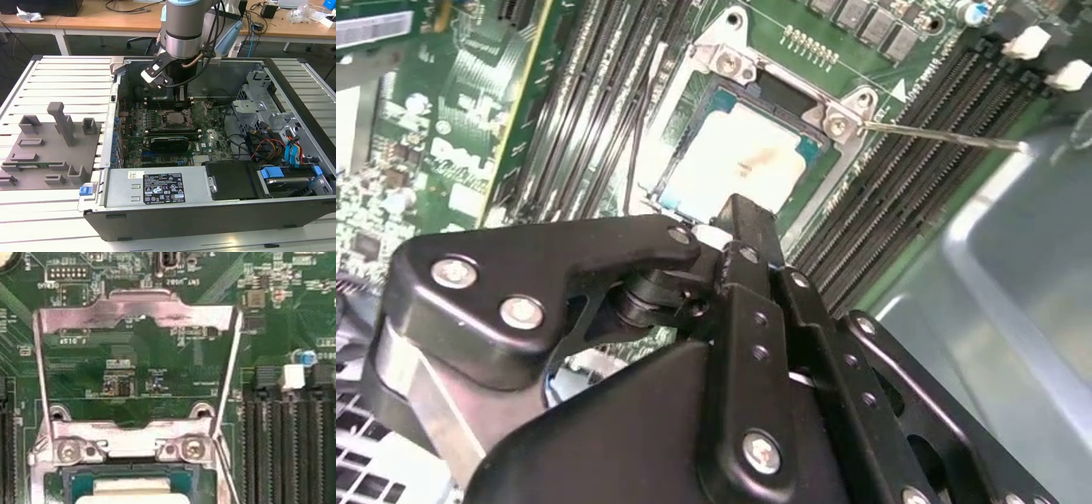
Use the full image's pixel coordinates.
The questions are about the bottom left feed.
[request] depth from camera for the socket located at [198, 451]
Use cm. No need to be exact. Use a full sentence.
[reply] From where the picture was taken, the socket located at [198, 451] is about 20 centimeters away.
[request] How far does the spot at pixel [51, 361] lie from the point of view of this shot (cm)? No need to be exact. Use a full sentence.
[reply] The camera sees the spot at pixel [51, 361] at a depth of 20 centimeters.
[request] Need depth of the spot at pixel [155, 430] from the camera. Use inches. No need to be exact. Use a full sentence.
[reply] The spot at pixel [155, 430] has a depth from the camera of 8 inches.
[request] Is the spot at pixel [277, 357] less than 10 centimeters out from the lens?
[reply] No
